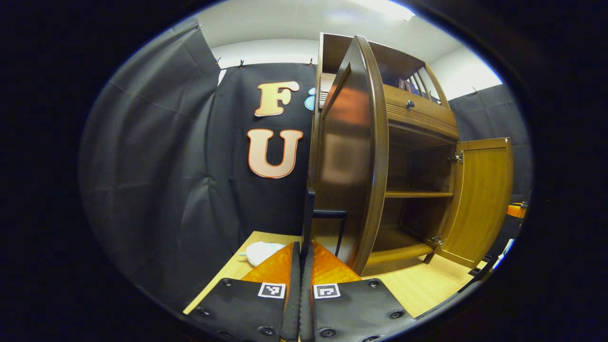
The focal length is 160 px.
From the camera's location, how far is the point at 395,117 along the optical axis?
0.36m

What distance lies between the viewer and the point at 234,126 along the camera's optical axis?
86.7 cm

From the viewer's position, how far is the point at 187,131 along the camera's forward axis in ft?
2.09

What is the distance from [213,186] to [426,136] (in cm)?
109.9

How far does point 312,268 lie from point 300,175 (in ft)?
2.48

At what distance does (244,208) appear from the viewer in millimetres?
901

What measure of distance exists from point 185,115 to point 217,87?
42.2 cm

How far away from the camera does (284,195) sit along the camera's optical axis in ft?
2.82

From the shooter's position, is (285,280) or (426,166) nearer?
(285,280)

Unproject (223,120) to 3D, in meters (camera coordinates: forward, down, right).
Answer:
(0.841, -0.392, -0.522)

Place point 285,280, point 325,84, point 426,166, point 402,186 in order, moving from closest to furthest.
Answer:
point 285,280
point 325,84
point 426,166
point 402,186

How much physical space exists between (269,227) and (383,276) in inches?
28.68

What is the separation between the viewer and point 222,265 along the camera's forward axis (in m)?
0.76

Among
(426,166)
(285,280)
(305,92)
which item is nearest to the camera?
(285,280)

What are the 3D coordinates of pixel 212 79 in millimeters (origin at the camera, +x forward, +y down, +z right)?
(732, -756, -639)

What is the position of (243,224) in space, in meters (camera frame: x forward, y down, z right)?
(0.910, 0.388, -0.394)

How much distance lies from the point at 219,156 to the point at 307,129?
0.57 meters

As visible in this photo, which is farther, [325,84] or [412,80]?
[412,80]

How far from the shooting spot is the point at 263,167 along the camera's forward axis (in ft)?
2.76

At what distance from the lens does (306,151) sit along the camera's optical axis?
822 millimetres

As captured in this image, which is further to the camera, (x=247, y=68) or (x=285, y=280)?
(x=247, y=68)

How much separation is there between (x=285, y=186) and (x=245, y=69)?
1051mm

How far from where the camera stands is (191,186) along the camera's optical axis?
68.4 centimetres
